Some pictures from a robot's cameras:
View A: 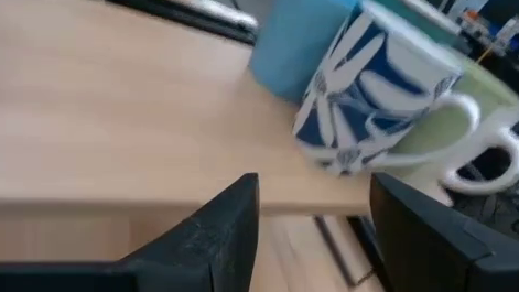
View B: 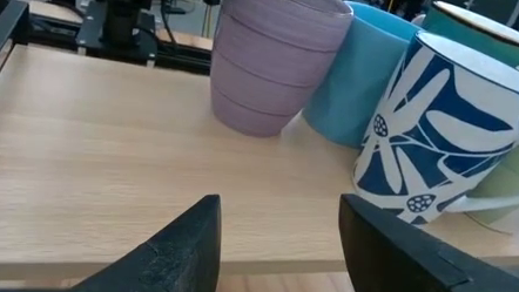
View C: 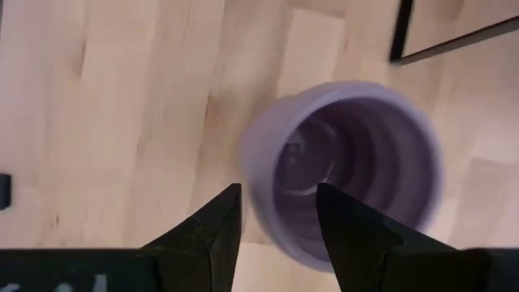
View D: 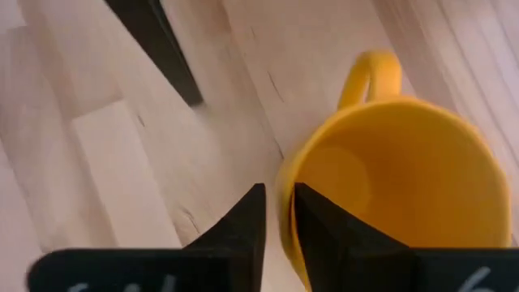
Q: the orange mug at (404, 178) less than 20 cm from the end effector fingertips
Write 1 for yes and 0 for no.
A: 1
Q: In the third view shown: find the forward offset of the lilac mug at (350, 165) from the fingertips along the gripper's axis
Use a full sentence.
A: Projected onto the approach axis, the distance from the fingertips to the lilac mug at (350, 165) comes to 6.7 cm.
